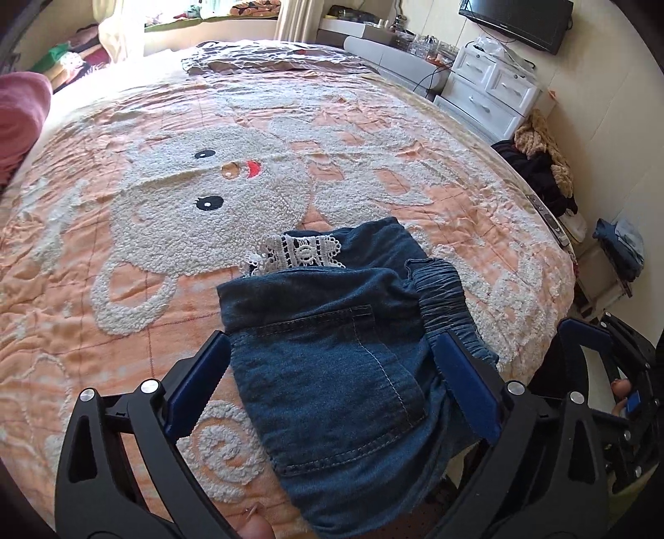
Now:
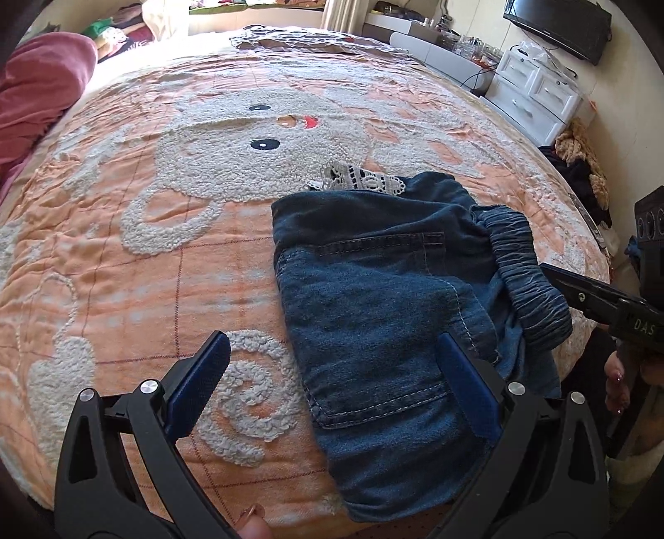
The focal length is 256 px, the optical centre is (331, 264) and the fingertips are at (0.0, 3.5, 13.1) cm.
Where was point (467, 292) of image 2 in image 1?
[392, 362]
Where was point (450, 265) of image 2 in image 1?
[382, 331]
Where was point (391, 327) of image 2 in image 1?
[319, 402]
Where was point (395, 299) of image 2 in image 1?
[322, 378]
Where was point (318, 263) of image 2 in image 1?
[261, 345]
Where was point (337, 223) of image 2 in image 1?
[273, 306]
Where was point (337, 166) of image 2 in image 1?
[270, 242]
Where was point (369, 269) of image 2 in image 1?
[302, 348]
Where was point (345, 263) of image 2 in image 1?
[283, 342]
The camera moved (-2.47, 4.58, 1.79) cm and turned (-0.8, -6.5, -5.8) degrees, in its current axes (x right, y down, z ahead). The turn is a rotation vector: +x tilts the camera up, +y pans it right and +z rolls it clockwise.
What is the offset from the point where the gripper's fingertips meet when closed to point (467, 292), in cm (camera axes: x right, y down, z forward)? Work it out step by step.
Same point in image 1: (392, 362)
Lens distortion: too large to triangulate
Depth ~ 11.5 cm
Right of the camera ~ 6.8 cm
Down from the camera ~ 1.4 cm
From the fingertips = (right, down, depth) - fingertips = (6.8, 1.4, 11.5) - (0.0, 3.5, 13.1) = (6.8, -2.1, -1.6) cm
Between the fingers? no
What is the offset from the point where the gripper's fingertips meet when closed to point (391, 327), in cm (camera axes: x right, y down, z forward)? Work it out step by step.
Same point in image 1: (319, 402)
Lens distortion: too large to triangulate
Depth ~ 11.1 cm
Right of the camera = (x - centre x) * depth / focal length = (391 - 331) * 11.1 / 256 = 2.6 cm
Down from the camera = (y - centre y) * depth / focal length = (327 - 264) * 11.1 / 256 = 2.7 cm
From the fingertips = (right, down, depth) - fingertips = (2.6, 2.7, 11.1) - (0.0, 3.5, 13.1) = (2.6, -0.8, -2.0) cm
Between the fingers? maybe
